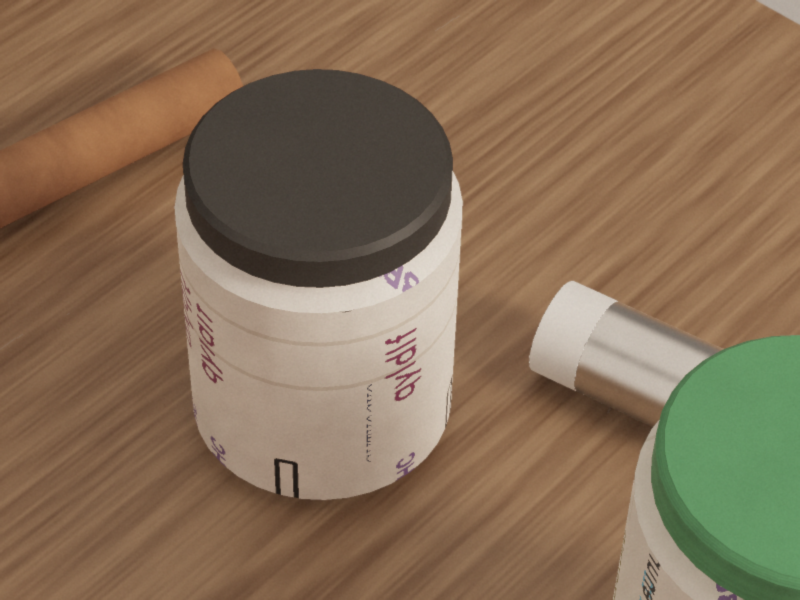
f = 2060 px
farther from viewpoint the spot at x=375, y=219 vs the spot at x=685, y=314: the spot at x=685, y=314
direct distance the battery seen at x=614, y=352–the jar seen at x=319, y=281: 127 millimeters
camera depth of the battery seen at x=614, y=352: 664 millimeters
direct distance the spot at x=375, y=219–the spot at x=373, y=137: 33 millimeters
the spot at x=257, y=392 range from camera: 618 millimeters
camera range to the jar seen at x=319, y=281: 579 millimeters
